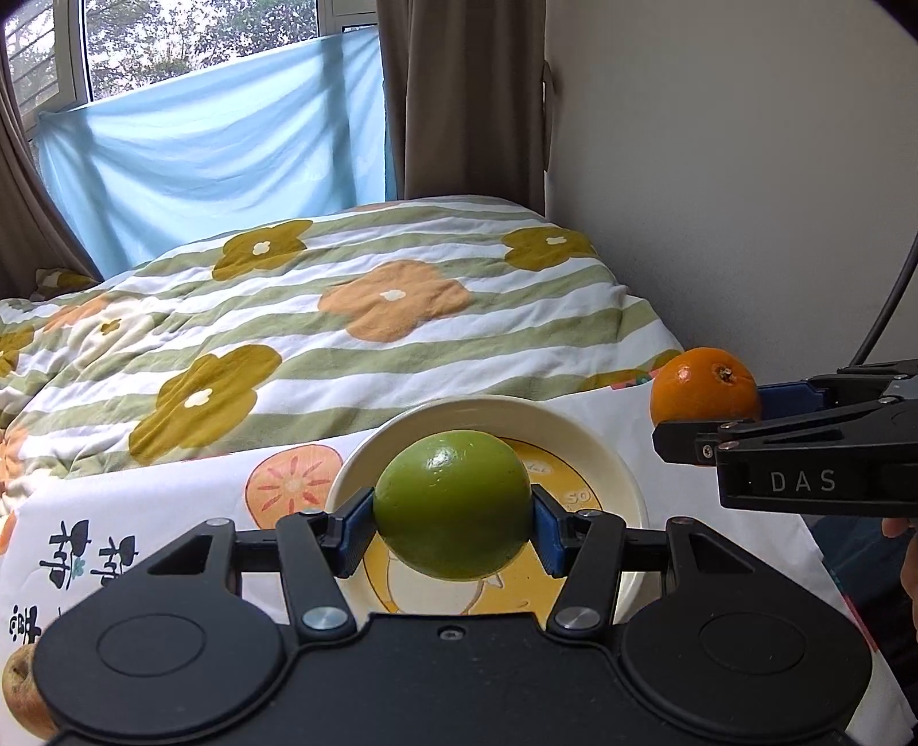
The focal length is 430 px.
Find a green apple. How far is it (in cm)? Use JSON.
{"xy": [454, 498], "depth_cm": 12.0}
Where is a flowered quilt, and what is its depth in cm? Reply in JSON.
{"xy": [320, 327], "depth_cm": 75.2}
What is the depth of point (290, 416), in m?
0.588
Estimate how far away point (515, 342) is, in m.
0.716
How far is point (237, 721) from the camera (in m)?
0.037
